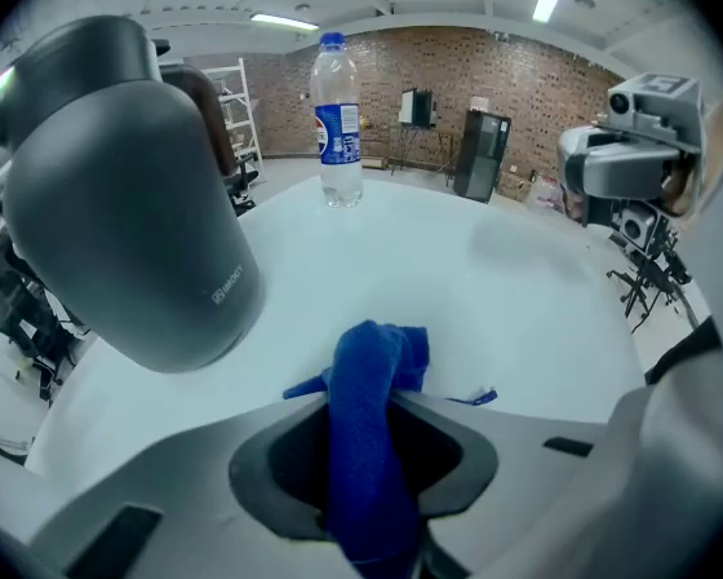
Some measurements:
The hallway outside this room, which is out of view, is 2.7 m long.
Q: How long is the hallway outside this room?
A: The hallway outside this room is 2.7 m long.
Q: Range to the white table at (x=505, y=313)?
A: 151 millimeters
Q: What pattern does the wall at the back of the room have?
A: A brick pattern
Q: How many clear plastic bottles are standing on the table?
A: Just one
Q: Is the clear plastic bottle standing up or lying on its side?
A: The clear plastic bottle is standing upright.
